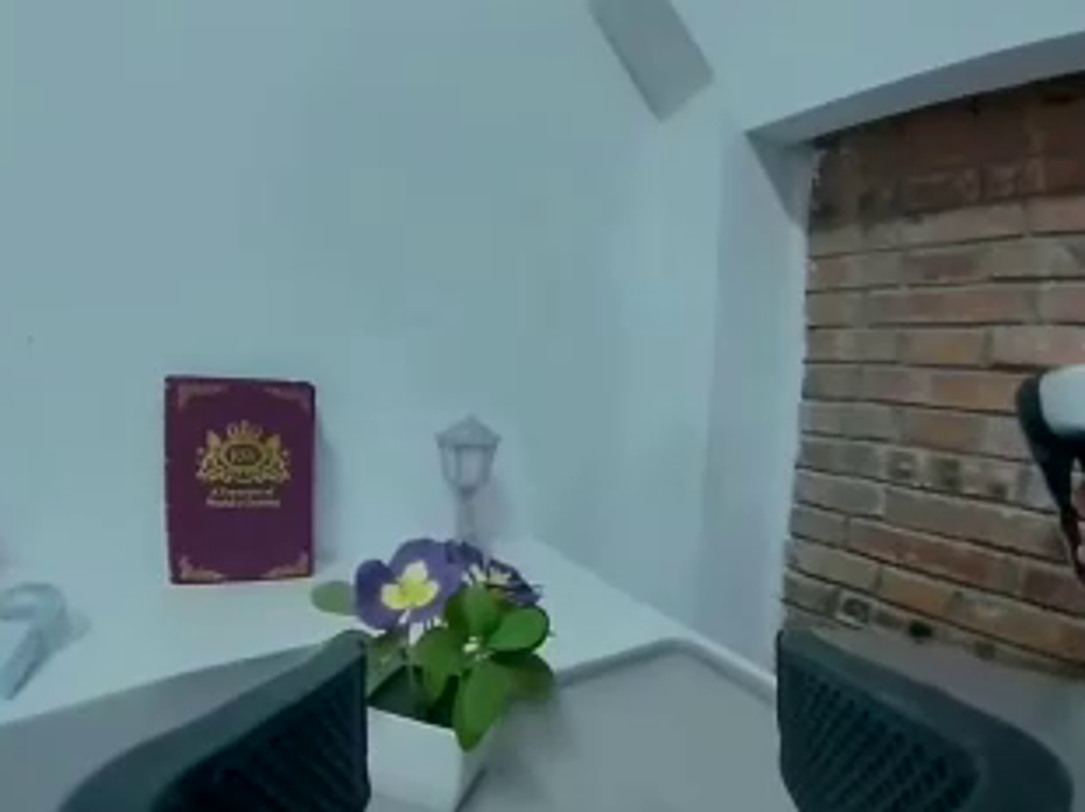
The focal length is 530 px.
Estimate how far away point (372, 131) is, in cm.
60.1
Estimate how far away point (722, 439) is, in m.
0.76
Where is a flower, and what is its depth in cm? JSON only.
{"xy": [400, 593], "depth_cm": 22.2}
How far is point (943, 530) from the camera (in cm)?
62.2
